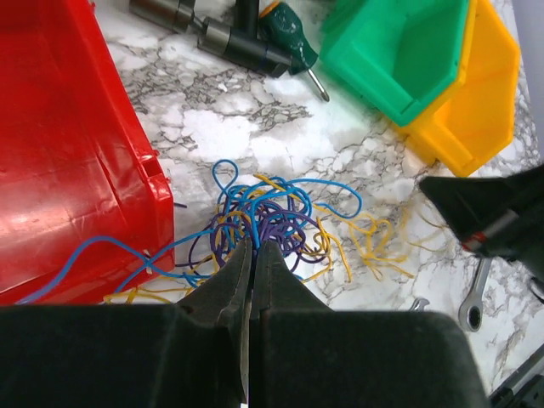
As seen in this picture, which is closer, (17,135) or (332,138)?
(17,135)

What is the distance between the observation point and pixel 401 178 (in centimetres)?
38.4

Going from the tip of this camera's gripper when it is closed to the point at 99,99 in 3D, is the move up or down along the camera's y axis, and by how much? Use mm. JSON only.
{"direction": "up", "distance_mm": 69}

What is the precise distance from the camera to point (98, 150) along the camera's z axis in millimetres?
209

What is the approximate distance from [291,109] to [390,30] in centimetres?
19.5

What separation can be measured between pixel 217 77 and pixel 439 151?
0.856 feet

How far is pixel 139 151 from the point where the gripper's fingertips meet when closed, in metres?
0.072

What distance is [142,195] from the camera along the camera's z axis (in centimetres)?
16.4

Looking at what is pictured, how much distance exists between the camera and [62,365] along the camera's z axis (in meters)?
0.029

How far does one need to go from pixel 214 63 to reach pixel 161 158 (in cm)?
9.4

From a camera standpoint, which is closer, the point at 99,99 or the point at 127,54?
the point at 99,99

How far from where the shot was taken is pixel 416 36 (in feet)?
1.254

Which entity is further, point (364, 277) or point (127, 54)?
point (364, 277)

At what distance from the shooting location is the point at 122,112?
15.2cm

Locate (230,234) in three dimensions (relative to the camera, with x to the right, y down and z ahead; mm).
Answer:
(-28, 16, 211)

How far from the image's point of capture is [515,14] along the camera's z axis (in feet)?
2.079

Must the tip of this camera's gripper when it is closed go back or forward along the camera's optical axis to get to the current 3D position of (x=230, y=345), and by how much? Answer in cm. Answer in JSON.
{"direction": "back", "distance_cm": 9.9}

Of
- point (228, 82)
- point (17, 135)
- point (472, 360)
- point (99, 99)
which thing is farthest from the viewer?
point (228, 82)

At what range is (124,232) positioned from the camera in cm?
21.6

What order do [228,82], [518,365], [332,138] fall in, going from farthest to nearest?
[518,365] > [332,138] > [228,82]

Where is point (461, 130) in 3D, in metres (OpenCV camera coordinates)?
(0.241, -0.100, 0.427)

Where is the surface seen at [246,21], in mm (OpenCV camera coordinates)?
(-23, -151, 268)

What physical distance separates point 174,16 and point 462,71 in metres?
0.272

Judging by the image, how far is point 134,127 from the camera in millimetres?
154

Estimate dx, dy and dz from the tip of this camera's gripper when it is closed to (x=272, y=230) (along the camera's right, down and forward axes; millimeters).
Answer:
(5, -4, 62)

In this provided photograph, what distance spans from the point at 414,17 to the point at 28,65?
1.334ft

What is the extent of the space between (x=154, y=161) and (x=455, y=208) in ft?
0.914
